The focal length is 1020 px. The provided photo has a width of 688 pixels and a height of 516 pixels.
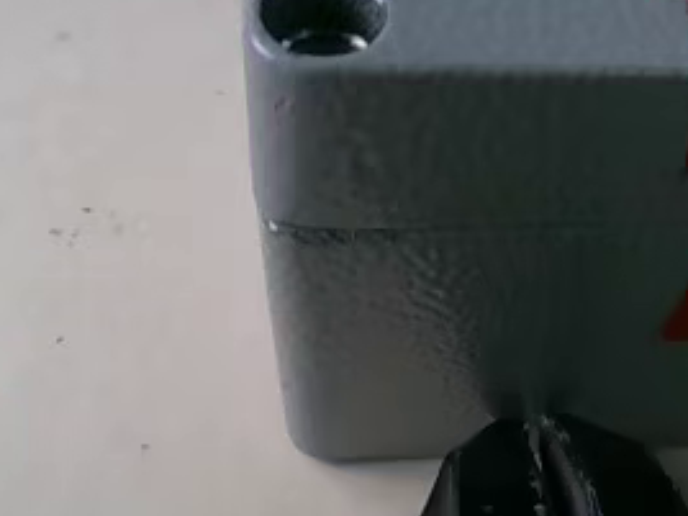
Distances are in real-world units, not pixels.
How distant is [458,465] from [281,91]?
3.7 centimetres

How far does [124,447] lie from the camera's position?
10.7 centimetres

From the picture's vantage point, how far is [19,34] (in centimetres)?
14.2

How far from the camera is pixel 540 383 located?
0.09m

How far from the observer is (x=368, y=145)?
6.4 cm

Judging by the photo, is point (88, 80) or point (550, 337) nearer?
point (550, 337)

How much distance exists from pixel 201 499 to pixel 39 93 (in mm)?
61

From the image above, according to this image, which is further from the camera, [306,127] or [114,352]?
[114,352]

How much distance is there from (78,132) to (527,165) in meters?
0.08

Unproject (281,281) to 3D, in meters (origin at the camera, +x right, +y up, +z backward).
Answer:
(-0.005, -0.002, -0.078)

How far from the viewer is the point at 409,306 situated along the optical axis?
0.08m

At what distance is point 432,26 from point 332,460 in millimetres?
56

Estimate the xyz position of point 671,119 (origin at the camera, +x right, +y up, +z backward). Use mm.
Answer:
(21, 9, -63)

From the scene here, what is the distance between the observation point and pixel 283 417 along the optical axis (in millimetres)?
110

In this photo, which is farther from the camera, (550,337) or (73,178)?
(73,178)

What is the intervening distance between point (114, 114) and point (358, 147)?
0.08 meters

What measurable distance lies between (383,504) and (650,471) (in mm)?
31

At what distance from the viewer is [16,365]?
0.11m

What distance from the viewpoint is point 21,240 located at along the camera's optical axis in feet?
0.40

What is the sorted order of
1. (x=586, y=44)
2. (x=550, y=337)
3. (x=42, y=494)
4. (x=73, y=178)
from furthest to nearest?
1. (x=73, y=178)
2. (x=42, y=494)
3. (x=550, y=337)
4. (x=586, y=44)

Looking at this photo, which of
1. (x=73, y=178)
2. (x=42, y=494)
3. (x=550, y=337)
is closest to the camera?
(x=550, y=337)

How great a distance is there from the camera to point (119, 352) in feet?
0.37

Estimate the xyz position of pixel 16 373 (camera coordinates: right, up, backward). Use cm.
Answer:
(-3.5, -1.3, -11.3)
